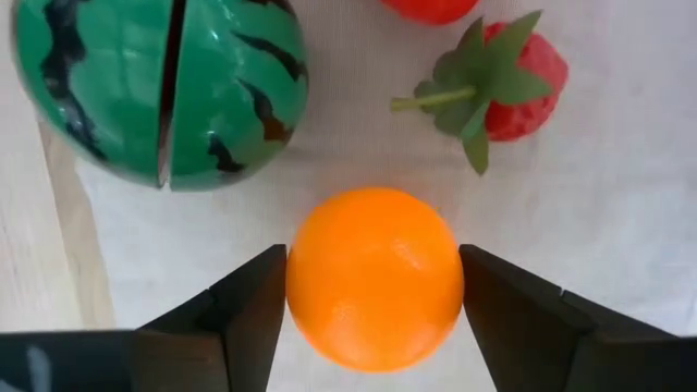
**Question:** Depth to the point at (120, 366), please. Give it in millimeters. Format: JSON
**Answer:** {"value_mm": 36}

**Question:** distance from camera to the point at (535, 354) in millimeters? Format: JSON
**Answer:** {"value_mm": 71}

**Question:** Assess if the watermelon at pixel (153, 88) is at a larger distance from the camera than the point at (444, 376). Format: JSON
**Answer:** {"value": false}

**Question:** How distant is the point at (396, 35) from the watermelon at pixel (153, 88) in millimeters? Format: JSON
**Answer:** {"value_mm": 76}

**Question:** what is the distance from camera to the point at (396, 35) minus the distance to the point at (351, 325)
Give it in millimeters. Format: JSON
**Answer:** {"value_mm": 23}

**Question:** Could you estimate how far the point at (566, 368) is from the camera in millimeters? Format: JSON
**Answer:** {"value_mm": 63}

